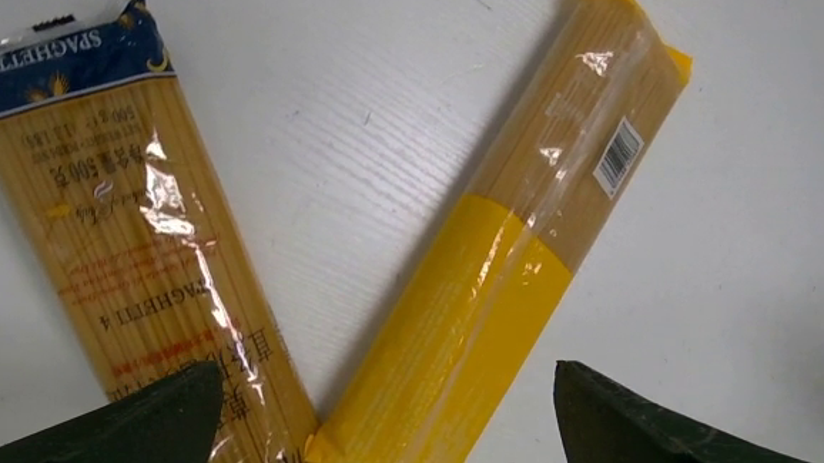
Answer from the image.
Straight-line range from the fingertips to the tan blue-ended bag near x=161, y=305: 12 cm.
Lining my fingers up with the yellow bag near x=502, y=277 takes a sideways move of 5 cm right.
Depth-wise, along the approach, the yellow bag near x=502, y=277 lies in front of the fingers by 11 cm.
